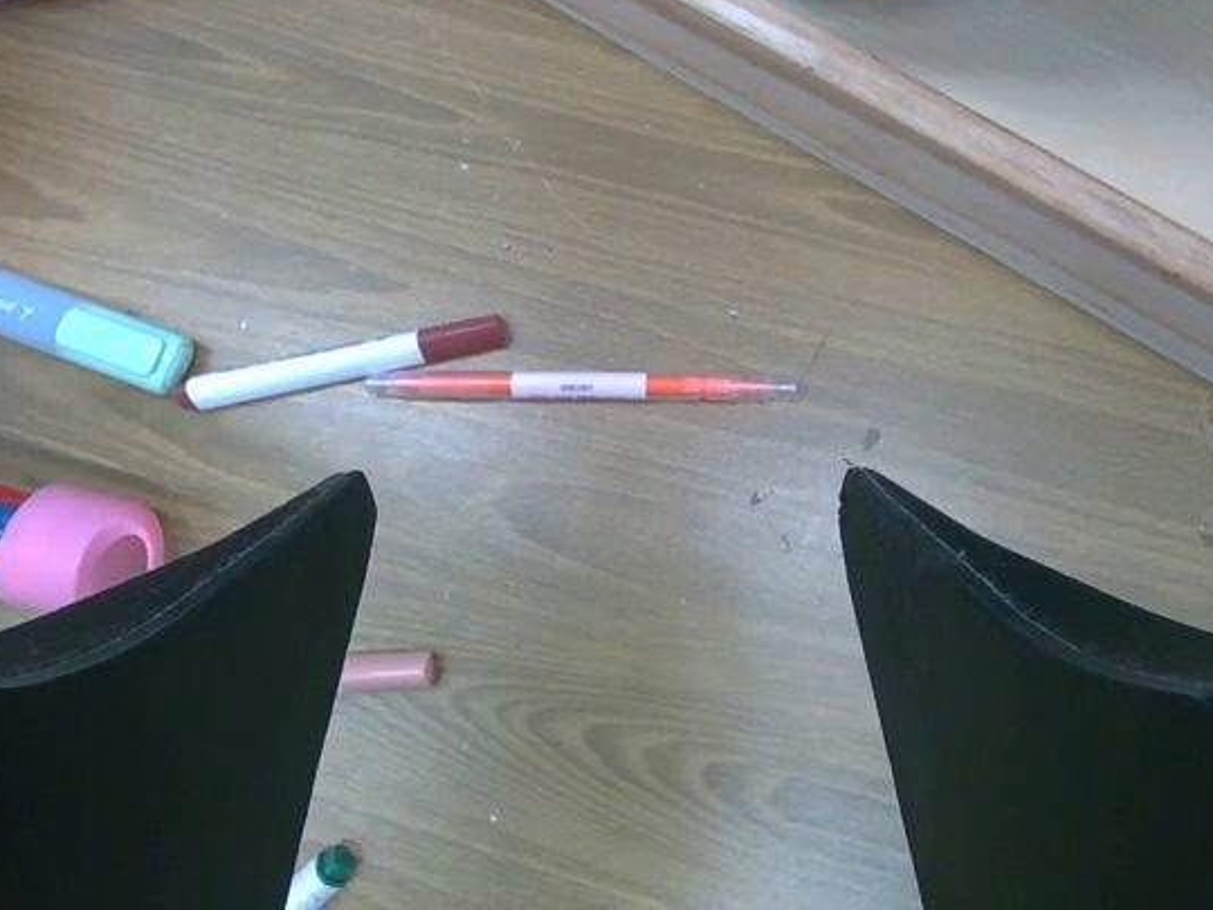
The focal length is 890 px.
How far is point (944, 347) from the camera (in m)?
0.324
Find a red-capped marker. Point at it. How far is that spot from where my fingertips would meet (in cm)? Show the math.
Where the fingertips would meet: pixel (601, 492), depth ≈ 14.9 cm
Red-capped marker: pixel (443, 342), depth ≈ 32.3 cm
Forward = object depth − fingertip depth = 32.3 − 14.9 = 17.4 cm
Right of the fingertips ≈ -6.5 cm
Down from the fingertips ≈ -3.2 cm
Straight-line distance = √(forward² + right² + down²) = √(17.4² + (-6.5)² + (-3.2)²) = 18.8 cm
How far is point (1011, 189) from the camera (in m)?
0.285
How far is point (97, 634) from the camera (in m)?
0.082
